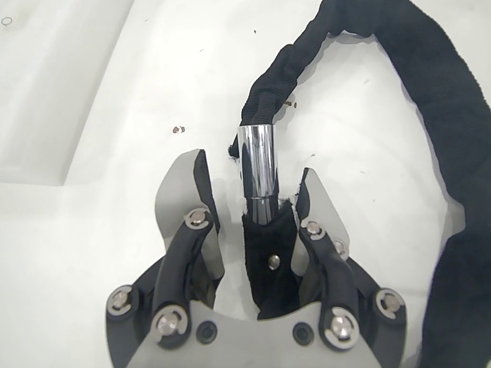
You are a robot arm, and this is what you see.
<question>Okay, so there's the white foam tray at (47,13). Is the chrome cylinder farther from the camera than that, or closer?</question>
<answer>closer</answer>
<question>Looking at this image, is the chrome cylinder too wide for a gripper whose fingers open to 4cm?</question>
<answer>No.</answer>
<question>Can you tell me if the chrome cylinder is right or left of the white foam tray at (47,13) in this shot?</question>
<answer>right</answer>
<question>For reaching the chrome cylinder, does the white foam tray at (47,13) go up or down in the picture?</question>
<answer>down</answer>
